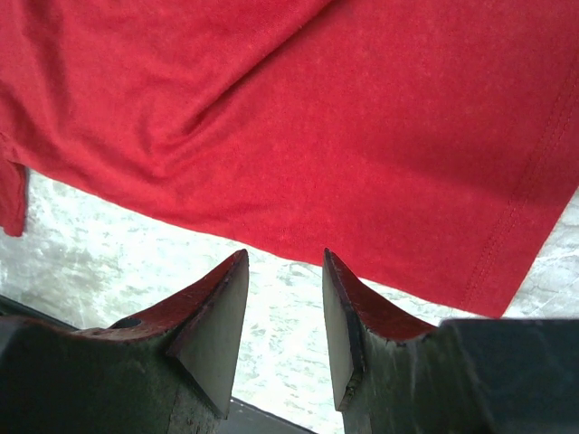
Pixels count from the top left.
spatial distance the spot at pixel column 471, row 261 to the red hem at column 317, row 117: 0.127 meters
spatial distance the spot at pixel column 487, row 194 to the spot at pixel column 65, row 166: 0.316 meters
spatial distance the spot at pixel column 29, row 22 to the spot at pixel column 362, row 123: 0.239 meters
